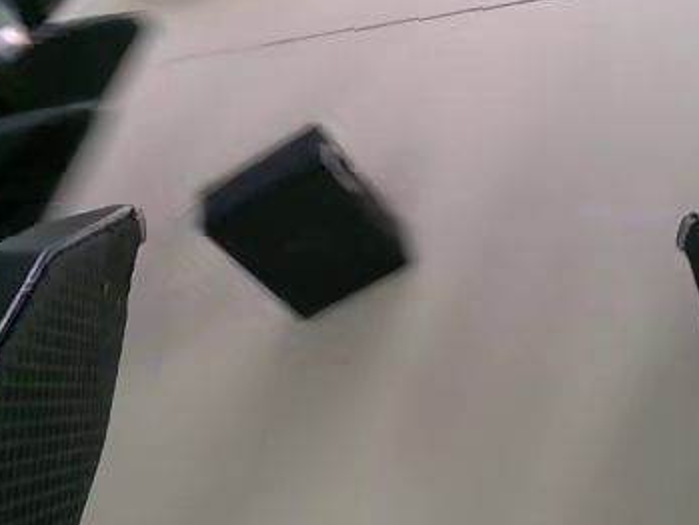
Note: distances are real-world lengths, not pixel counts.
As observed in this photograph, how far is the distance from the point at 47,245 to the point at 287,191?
0.134 meters

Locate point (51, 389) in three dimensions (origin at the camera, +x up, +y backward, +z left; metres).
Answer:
(-0.011, -0.071, 0.027)

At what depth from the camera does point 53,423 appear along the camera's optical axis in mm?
72

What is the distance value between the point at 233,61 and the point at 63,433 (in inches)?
13.69

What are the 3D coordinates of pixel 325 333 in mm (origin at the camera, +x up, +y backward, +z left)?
(-21, -236, 7)

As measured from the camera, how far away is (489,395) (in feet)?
0.632

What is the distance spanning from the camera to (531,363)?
191mm

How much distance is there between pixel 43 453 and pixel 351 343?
0.161m

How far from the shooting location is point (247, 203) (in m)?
0.211

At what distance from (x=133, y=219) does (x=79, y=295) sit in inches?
0.90

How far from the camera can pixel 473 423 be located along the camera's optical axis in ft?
0.626

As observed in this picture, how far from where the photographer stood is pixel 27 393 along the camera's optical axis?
0.067 meters

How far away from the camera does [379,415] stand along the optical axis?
20.8 centimetres

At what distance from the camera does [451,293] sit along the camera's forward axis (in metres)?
0.219

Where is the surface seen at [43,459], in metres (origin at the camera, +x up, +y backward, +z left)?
(-0.017, -0.070, 0.027)

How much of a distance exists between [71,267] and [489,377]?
136 millimetres

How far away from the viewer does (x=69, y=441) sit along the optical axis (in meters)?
0.075
